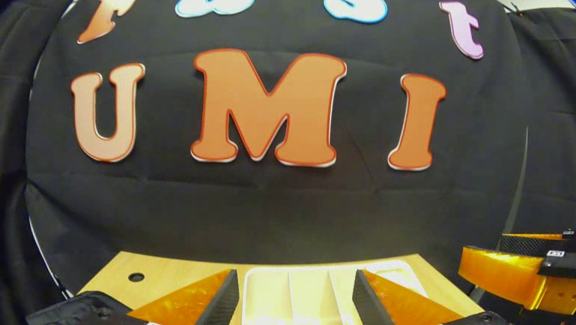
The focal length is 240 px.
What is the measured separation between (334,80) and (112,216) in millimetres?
897

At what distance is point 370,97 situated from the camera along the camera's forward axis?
1.915ft

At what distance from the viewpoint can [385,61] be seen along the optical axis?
55.5 centimetres

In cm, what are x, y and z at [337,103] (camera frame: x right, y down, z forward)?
(12.5, -17.3, 58.6)

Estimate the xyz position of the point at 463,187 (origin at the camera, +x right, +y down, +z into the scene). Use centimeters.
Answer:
(57.1, 7.8, 62.7)

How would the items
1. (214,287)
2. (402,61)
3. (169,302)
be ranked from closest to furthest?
(169,302) < (214,287) < (402,61)

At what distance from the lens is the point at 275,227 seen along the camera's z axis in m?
0.684

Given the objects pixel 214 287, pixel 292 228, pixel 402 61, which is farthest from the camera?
pixel 292 228

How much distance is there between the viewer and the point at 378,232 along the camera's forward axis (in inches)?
26.66

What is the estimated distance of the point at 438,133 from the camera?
59.0 centimetres

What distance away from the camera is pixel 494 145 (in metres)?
0.589

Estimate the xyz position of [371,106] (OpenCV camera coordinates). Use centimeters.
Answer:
(21.8, -17.1, 58.9)

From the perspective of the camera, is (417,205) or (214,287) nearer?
(214,287)

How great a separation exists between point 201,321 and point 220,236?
0.670m

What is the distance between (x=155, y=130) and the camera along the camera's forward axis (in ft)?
2.034

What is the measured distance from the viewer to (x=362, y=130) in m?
0.605

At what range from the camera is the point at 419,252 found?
69.4 centimetres

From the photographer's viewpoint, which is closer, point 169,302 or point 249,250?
point 169,302

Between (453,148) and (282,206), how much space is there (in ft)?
1.813

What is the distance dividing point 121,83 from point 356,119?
699 millimetres

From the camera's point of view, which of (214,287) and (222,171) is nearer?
(214,287)

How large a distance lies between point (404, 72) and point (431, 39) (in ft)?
0.617

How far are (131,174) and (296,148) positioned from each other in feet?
1.751
